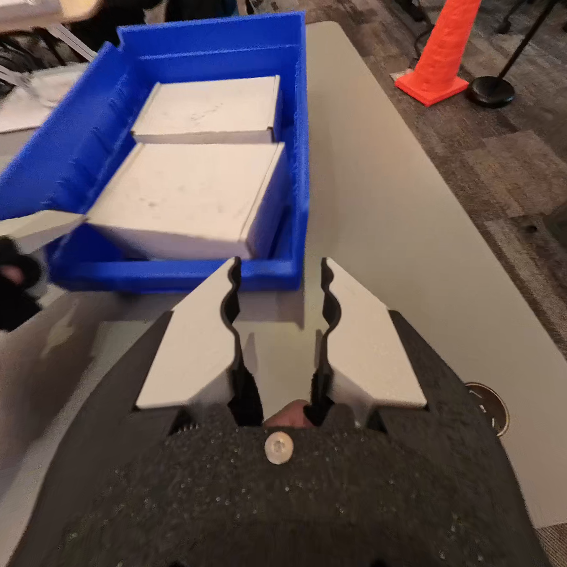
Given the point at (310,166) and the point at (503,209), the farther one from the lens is the point at (503,209).
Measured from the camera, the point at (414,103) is 54 inches away.
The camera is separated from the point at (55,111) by 8 inches.
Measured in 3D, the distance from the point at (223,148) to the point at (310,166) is 5 inches.
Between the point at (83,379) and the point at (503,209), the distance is 56 inches.
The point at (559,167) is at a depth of 43 inches.
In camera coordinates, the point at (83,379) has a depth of 8 inches.
